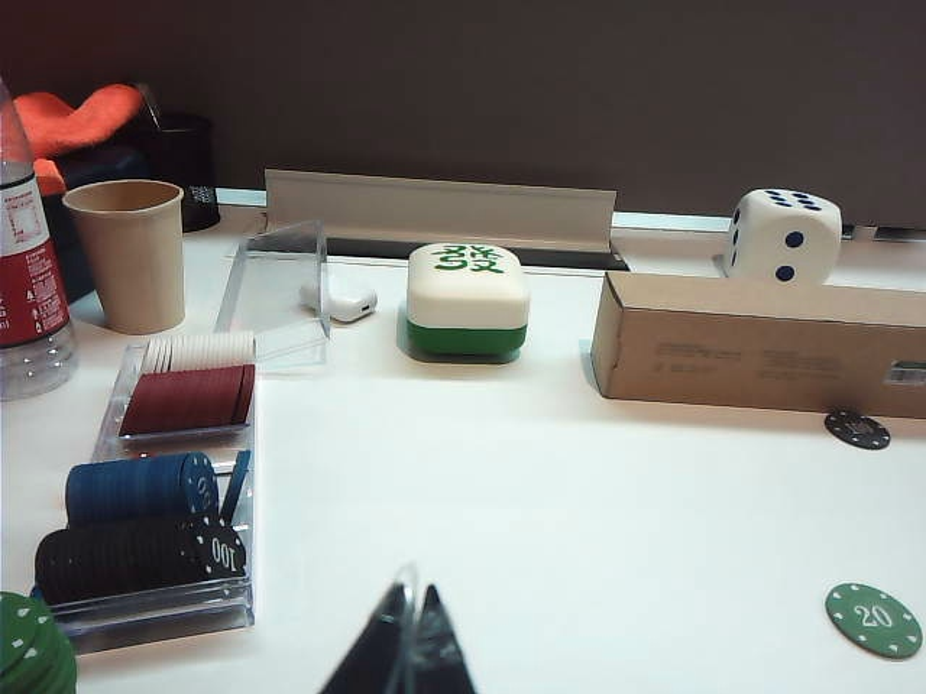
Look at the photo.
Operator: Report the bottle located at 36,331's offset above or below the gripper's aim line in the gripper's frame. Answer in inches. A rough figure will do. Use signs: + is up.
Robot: -4
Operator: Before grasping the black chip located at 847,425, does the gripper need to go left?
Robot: No
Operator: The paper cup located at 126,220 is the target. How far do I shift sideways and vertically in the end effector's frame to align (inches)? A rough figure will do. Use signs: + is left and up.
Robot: (9, -2)
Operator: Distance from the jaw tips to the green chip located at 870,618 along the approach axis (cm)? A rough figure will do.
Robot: 13
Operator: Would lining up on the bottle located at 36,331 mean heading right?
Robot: No
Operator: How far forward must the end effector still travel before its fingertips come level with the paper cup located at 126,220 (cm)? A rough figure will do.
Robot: 35
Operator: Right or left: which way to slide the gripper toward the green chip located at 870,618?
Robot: right
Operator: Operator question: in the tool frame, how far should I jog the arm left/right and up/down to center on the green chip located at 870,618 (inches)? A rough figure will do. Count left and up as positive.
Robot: (-7, -7)
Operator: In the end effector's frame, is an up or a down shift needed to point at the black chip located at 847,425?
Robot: down
